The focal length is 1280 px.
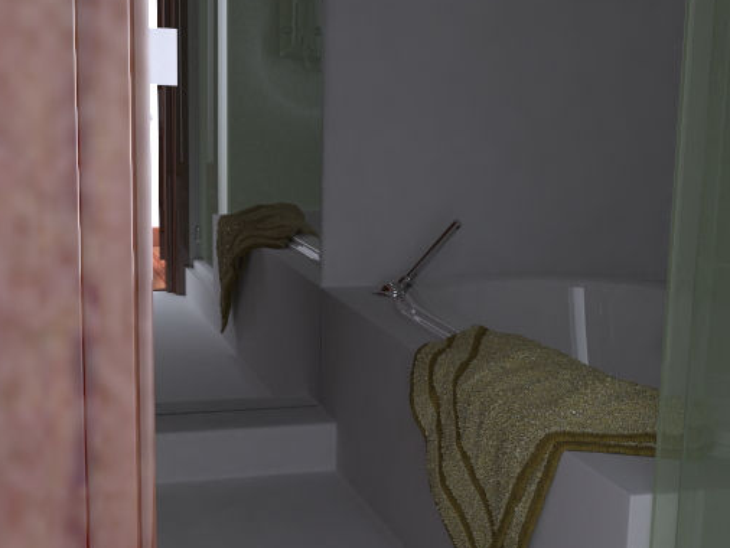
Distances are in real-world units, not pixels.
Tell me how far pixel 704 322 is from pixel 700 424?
0.14m

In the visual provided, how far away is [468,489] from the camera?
7.37 feet

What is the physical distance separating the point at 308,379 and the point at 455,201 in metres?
0.63

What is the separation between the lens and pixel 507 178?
353 cm

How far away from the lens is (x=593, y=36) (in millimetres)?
3530

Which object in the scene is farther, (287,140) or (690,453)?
(287,140)

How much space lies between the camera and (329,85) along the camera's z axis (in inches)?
132

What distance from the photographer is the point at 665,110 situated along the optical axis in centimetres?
363

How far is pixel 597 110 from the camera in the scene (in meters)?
3.57

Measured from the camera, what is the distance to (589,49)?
139 inches

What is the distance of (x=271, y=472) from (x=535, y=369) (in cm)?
120

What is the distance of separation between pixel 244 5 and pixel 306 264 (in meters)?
0.67

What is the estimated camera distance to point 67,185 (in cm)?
57

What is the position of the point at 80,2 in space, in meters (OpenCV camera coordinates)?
(-0.12, -0.11, 0.56)

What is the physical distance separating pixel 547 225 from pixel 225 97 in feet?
3.16

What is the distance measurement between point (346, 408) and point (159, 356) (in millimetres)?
507

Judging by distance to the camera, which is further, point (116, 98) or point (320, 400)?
point (320, 400)

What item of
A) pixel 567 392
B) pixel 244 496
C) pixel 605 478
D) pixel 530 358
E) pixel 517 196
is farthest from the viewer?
pixel 517 196

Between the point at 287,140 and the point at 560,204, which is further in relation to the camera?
the point at 560,204

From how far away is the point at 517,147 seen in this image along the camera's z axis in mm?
3520

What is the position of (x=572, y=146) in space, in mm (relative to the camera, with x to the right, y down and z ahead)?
(579, -357, 3565)

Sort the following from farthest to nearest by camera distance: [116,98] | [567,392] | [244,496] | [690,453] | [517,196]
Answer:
[517,196] → [244,496] → [567,392] → [690,453] → [116,98]

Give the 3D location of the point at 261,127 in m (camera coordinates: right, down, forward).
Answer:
(-0.26, -0.37, 3.30)
